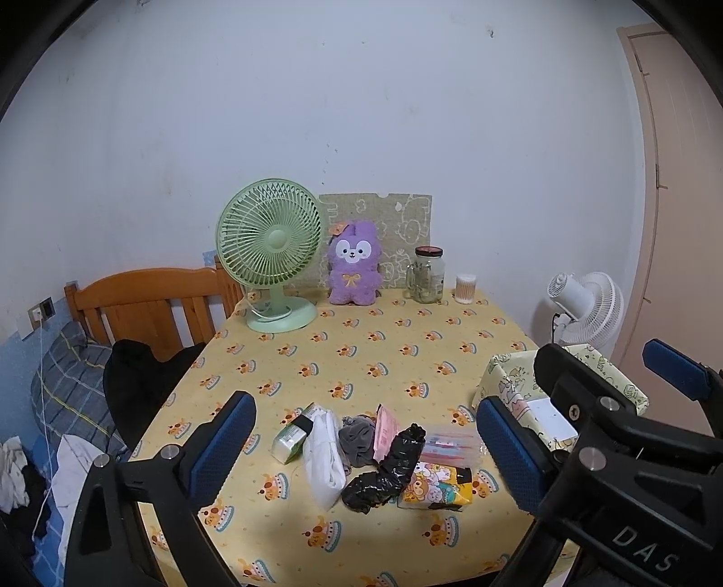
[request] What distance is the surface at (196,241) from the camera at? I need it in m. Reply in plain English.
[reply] The camera is separated from the surface at (196,241) by 0.723 meters.
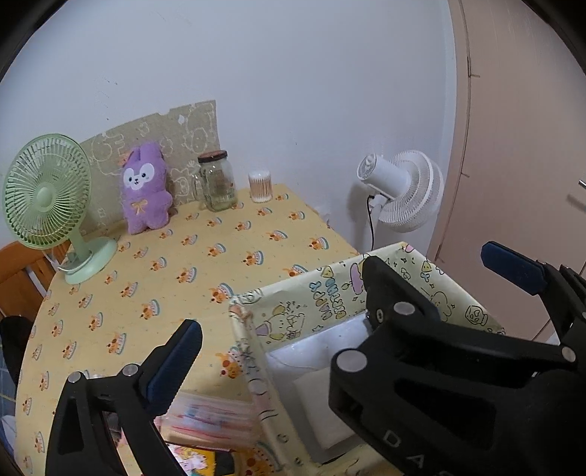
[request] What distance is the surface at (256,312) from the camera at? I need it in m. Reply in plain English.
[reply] The camera is separated from the surface at (256,312) by 0.188 meters.
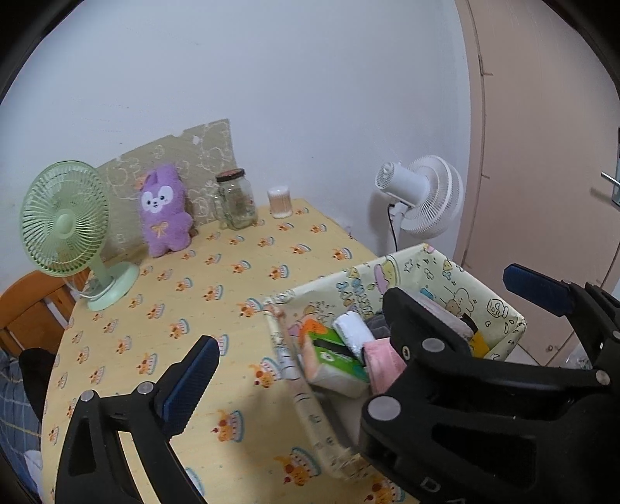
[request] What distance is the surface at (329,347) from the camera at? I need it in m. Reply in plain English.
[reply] The camera is separated from the surface at (329,347) by 0.195 meters.
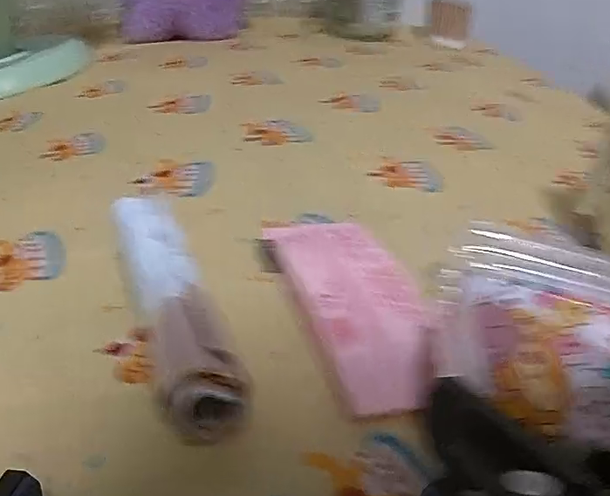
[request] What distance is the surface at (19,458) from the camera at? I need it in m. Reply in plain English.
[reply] The camera is separated from the surface at (19,458) by 0.122 meters.
